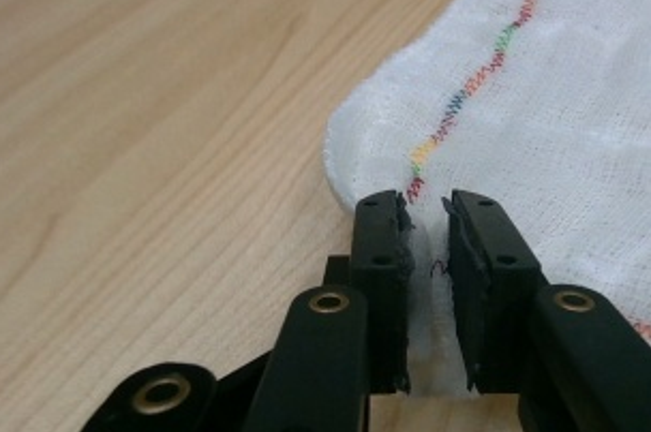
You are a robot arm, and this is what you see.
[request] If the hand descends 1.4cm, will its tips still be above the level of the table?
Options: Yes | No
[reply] Yes
